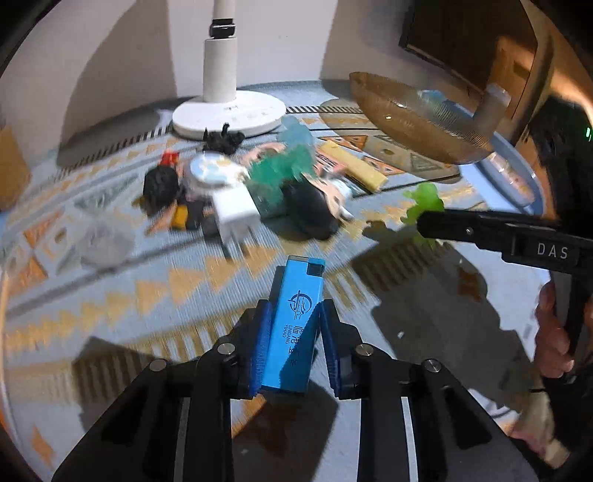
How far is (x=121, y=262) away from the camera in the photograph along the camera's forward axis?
13.1 centimetres

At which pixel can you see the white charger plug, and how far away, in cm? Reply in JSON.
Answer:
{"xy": [236, 212], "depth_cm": 13.8}

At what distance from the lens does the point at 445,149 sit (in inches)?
8.64

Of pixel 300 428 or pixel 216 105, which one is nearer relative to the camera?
pixel 300 428

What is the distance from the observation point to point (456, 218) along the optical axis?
0.362 ft

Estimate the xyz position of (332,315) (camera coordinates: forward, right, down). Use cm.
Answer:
(10.1, 1.8, 3.1)

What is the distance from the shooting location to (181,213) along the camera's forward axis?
0.495ft

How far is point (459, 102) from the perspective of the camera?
1.772 ft

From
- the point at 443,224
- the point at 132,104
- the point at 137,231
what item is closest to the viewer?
the point at 443,224

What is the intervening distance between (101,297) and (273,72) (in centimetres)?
41.6

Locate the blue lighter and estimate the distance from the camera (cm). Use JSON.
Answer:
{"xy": [294, 325], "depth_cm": 10.8}

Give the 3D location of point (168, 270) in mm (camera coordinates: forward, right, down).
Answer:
(135, -83, 15)

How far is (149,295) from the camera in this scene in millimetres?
123

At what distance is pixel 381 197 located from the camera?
8.24 inches

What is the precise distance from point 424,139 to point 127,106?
44.5 centimetres

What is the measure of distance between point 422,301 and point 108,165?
1.144 ft

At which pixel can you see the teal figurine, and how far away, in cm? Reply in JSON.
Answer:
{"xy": [284, 174], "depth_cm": 14.9}

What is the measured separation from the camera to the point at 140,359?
3.90 inches

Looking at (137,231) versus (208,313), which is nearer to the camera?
(208,313)

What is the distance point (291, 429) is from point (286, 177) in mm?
155
